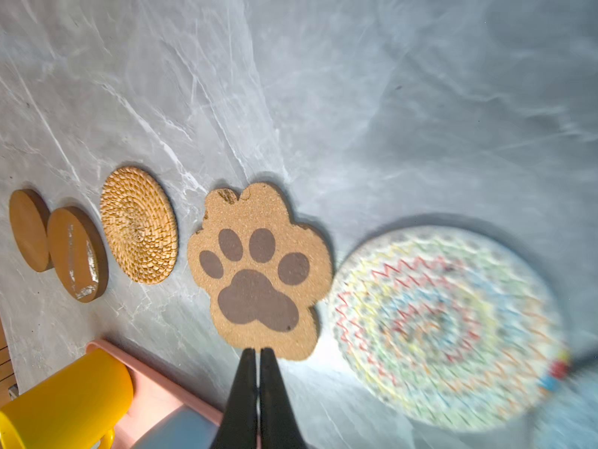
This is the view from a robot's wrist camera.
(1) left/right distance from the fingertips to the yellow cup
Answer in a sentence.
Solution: That's 18.1 cm left.
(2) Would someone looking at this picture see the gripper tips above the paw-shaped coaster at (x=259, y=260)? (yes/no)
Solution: No.
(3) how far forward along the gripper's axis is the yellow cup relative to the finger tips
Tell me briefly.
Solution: 7.4 cm.
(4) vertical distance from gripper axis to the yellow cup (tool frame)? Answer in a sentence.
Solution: Moving 17.4 cm down aligns it.
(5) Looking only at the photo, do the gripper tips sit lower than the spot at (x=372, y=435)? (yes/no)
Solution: No.
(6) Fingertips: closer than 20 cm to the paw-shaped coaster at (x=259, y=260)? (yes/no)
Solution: Yes.
